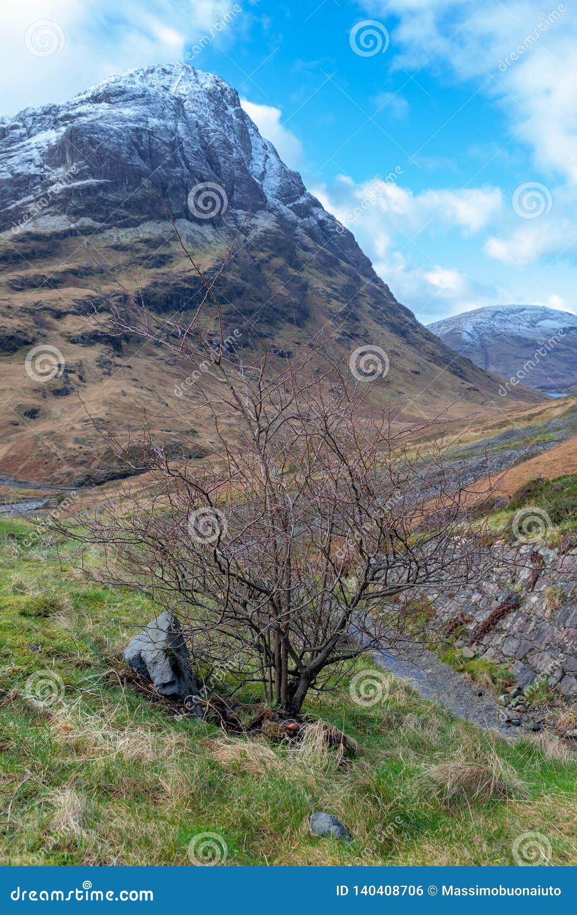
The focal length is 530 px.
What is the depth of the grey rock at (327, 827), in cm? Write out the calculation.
Edge pixels: (309, 827), (349, 832)
True size: about 25.4 cm
Apparent size = sqrt((349 - 309)^2 + (832 - 827)^2) = 40 px
Distance from the camera = focal length * true size / apparent size = 530 * 25.4 / 40 = 336.6 cm
